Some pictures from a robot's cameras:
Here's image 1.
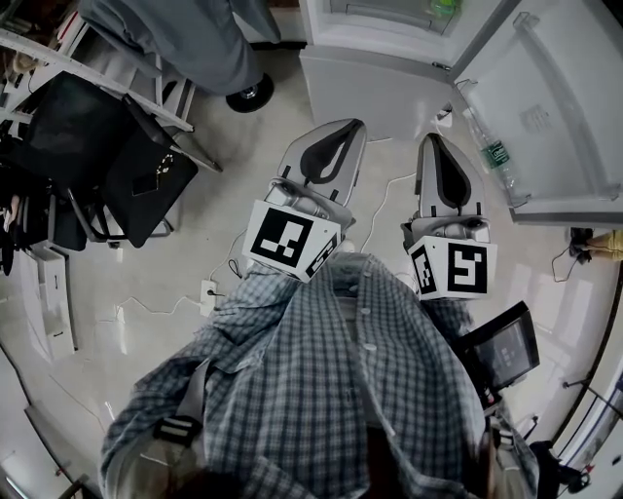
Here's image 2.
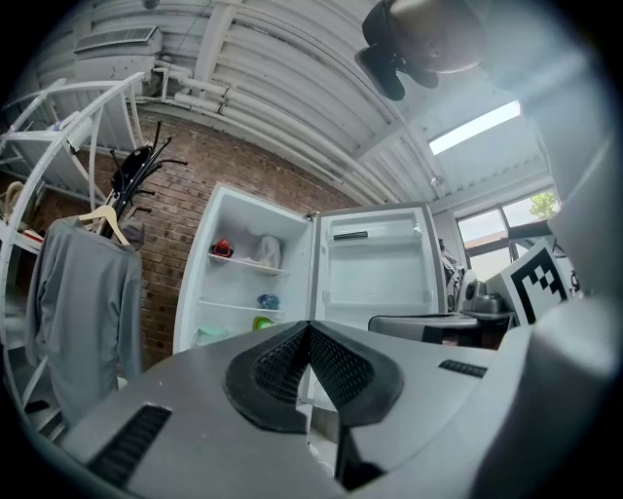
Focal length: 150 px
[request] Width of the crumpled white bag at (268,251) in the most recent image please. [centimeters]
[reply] The true width of the crumpled white bag at (268,251) in the most recent image is 14.4 centimetres.
